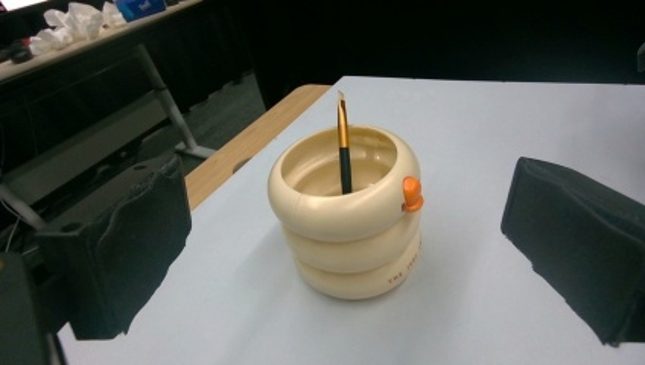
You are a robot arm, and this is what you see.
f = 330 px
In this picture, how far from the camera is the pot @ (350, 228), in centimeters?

I'd estimate 19.3 cm.

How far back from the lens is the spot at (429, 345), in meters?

I'd say 0.213 m.

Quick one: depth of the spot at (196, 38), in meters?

About 2.216 m from the camera.

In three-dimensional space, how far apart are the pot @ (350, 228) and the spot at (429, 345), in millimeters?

About 97 mm, straight-line.

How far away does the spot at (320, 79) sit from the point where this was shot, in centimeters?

The spot at (320, 79) sits about 141.3 cm away.

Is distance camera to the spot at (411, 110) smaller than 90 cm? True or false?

True

